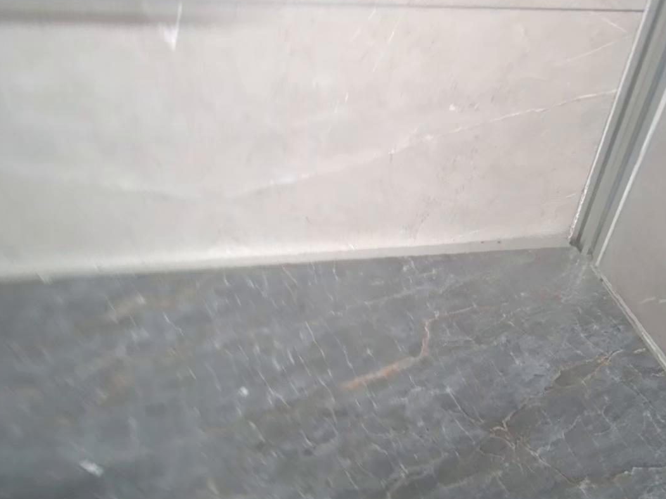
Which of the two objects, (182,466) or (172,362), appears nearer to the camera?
(182,466)

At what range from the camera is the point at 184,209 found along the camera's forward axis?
50.1 cm

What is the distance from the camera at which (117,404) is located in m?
0.367

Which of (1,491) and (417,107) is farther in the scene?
(417,107)

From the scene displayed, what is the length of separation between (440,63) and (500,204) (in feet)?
0.563

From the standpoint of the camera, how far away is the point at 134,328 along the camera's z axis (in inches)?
17.00

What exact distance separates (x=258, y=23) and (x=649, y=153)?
405 mm

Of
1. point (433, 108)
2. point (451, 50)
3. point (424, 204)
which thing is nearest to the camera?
point (451, 50)

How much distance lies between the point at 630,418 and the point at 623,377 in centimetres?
4.2

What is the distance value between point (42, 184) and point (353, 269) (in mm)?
308

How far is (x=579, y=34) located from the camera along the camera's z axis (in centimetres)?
40.2

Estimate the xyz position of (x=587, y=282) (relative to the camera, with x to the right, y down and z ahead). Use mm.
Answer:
(282, 34, 431)

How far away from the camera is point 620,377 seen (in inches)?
13.06

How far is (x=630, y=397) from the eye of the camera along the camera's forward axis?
0.314m

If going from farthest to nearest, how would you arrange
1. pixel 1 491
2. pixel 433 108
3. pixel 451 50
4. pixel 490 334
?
1. pixel 433 108
2. pixel 451 50
3. pixel 490 334
4. pixel 1 491

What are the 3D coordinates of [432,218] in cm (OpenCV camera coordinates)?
(12.1, -3.3, 50.8)

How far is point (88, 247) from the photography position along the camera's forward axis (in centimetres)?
52.4

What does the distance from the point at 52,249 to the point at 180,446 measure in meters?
0.297

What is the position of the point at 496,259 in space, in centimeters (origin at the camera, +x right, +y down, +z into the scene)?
(19.0, 1.1, 47.2)

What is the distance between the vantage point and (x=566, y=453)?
11.23 inches

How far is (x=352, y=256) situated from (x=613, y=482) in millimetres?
332

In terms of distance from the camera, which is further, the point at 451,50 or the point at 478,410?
the point at 451,50

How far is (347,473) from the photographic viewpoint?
29.7 centimetres
